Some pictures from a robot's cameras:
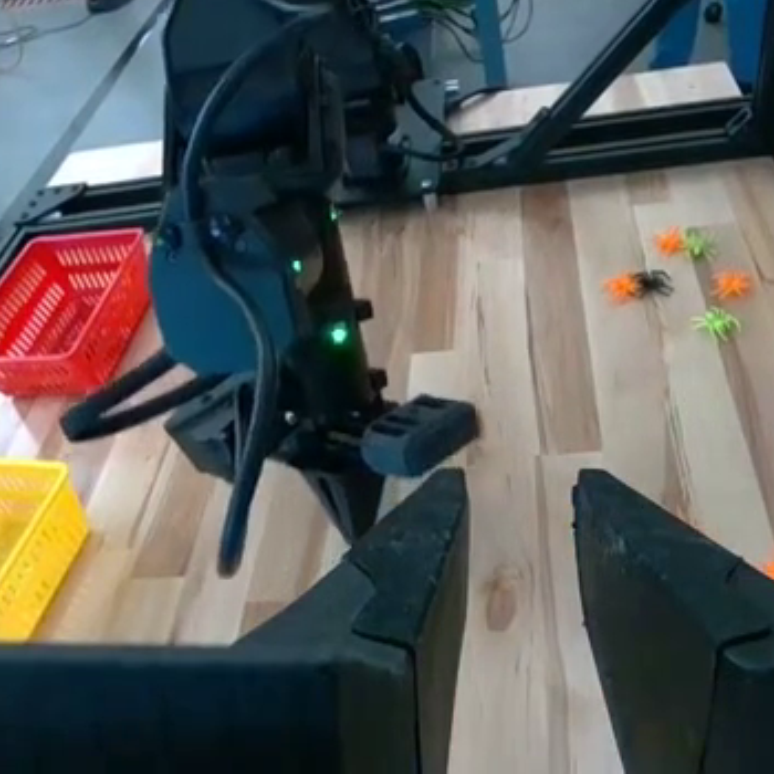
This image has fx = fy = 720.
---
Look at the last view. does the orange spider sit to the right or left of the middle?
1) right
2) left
1) right
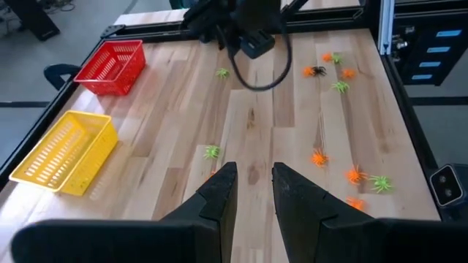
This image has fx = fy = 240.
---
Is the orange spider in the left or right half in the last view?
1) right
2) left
1) right
